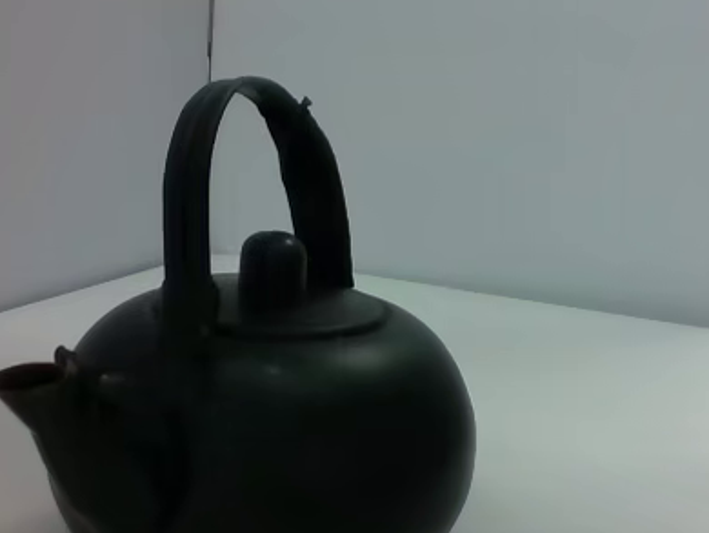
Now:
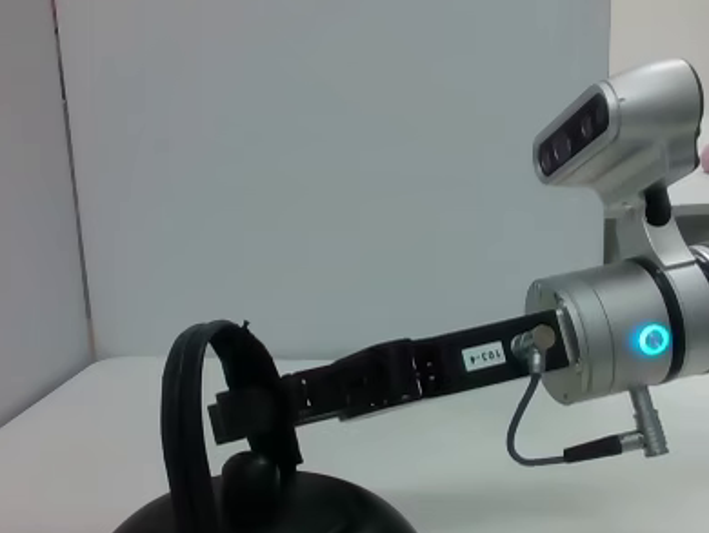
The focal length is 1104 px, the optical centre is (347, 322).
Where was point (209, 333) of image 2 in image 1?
[249, 87]
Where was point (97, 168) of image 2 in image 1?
[233, 58]
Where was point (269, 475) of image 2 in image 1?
[295, 258]
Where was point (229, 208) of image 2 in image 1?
[360, 113]
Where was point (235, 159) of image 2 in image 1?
[373, 61]
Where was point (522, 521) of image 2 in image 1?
[603, 439]
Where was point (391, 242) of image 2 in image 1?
[524, 168]
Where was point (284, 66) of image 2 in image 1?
out of view
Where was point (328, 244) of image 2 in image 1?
[456, 163]
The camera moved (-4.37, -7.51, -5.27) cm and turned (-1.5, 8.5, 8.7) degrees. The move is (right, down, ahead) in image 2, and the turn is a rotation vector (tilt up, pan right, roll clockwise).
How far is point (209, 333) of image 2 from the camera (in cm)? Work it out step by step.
Same point in image 1: (249, 87)
Lens distortion: small
Corrected for the turn = (249, 87) rotated by (1.5, -8.5, -8.7) degrees = (42, 81)
Shift in y = 81 - 333 = -252 px
Pixels from centre = 81 - 322 = -241 px
Depth = (focal length × move down - pixels from centre × move ahead) / shift = (1104 × (-7.51) - (-241) × (-5.27)) / (-252) = (-8291.04 - 1270.07) / (-252) = -9561.11 / (-252) = 37.9 cm
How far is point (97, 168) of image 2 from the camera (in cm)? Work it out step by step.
Same point in image 1: (233, 58)
Lens distortion: small
Corrected for the turn = (233, 58) rotated by (1.5, -8.5, -8.7) degrees = (20, 53)
Shift in y = 53 - 168 = -115 px
Pixels from centre = 53 - 322 = -269 px
Depth = (focal length × move down - pixels from centre × move ahead) / shift = (1104 × (-7.51) - (-269) × (-5.27)) / (-115) = (-8291.04 - 1417.63) / (-115) = -9708.67 / (-115) = 84.4 cm
